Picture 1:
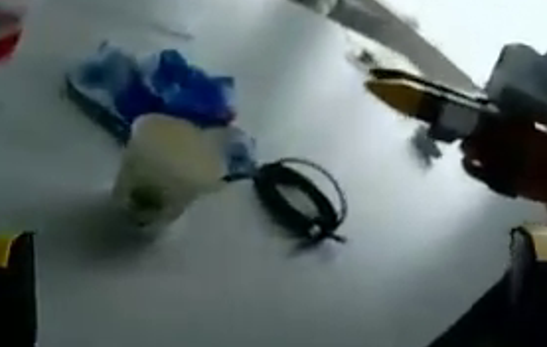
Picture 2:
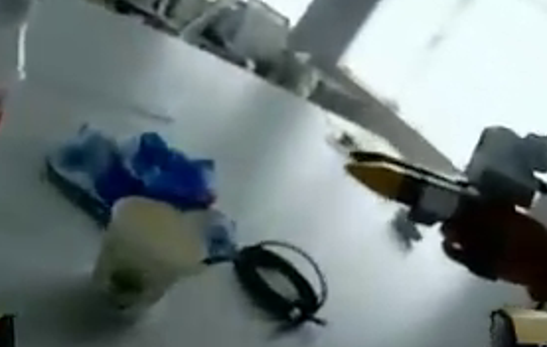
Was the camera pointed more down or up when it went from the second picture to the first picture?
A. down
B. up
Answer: A. down
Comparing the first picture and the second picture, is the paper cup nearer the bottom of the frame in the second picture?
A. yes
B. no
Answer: A. yes
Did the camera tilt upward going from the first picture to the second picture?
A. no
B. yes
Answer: B. yes
